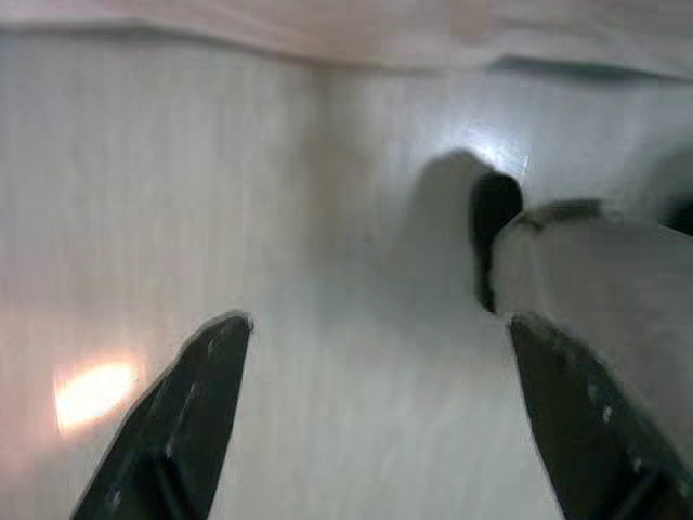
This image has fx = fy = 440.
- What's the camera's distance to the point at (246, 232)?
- 63.1 cm.
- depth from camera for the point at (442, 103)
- Maybe 55.2 cm.
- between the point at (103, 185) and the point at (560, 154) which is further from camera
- The point at (103, 185) sits farther back.
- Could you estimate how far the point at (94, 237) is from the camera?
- The camera is 68.0 cm from the point at (94, 237).
